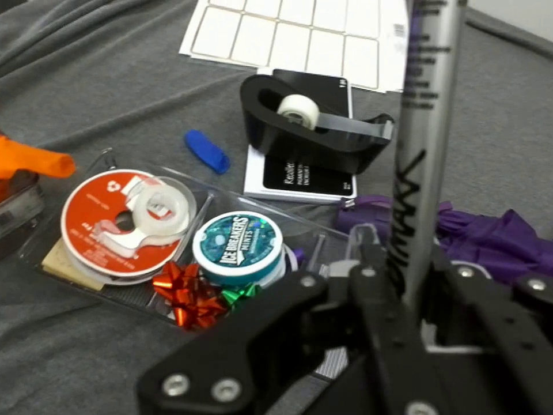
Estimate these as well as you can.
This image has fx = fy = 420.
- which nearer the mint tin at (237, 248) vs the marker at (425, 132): The marker
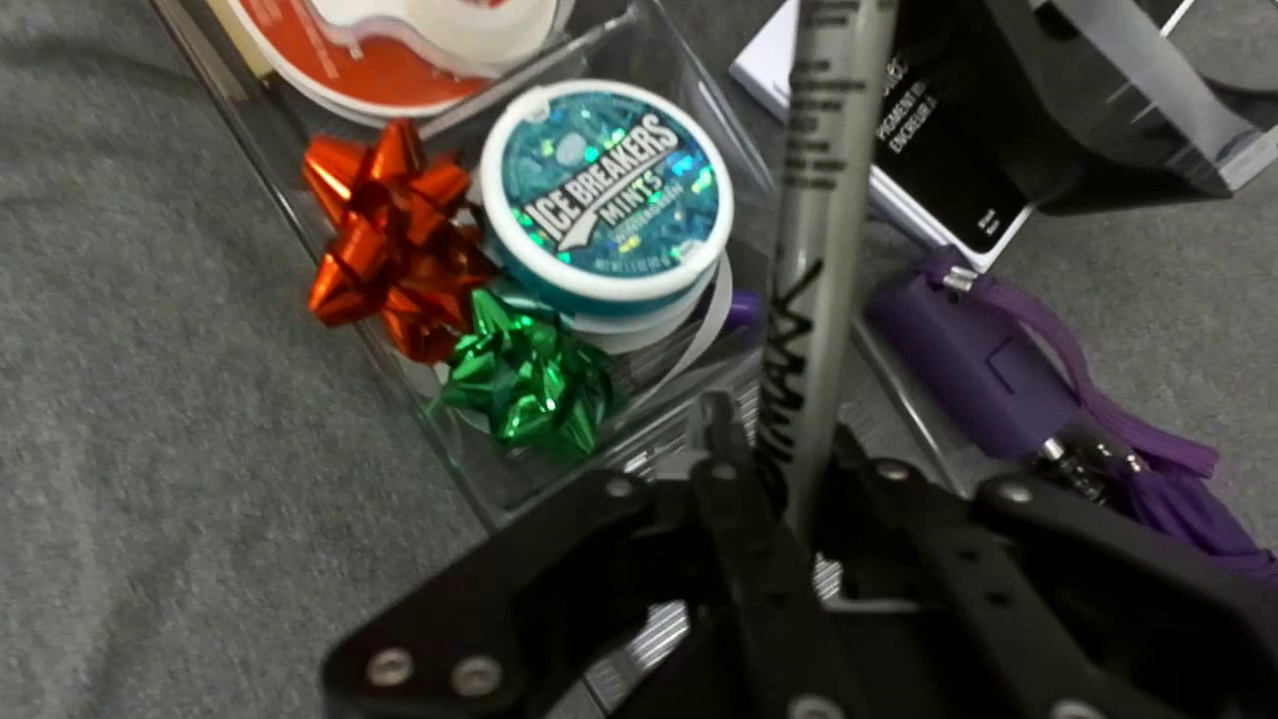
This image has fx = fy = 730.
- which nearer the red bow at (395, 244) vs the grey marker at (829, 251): The grey marker
